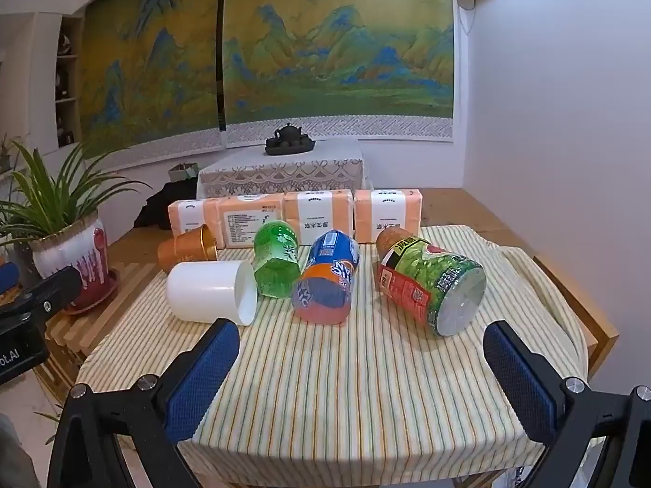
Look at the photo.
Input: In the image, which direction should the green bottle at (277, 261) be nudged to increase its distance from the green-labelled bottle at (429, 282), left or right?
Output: left
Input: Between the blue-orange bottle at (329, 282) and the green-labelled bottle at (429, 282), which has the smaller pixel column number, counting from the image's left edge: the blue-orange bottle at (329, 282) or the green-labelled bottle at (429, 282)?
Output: the blue-orange bottle
